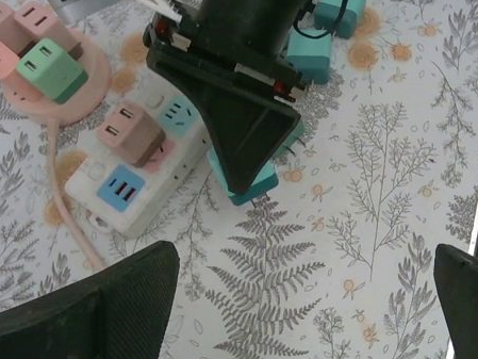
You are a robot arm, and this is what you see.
Question: Please find the distance between the white power strip at (124, 195) and the gripper's fingertips. I need it in centimeters. Just the number.
Answer: 26.6

Question: Please find the distance between the teal cube at (308, 54) and the gripper's fingertips. I need it in centimeters. Just the number.
Answer: 28.7

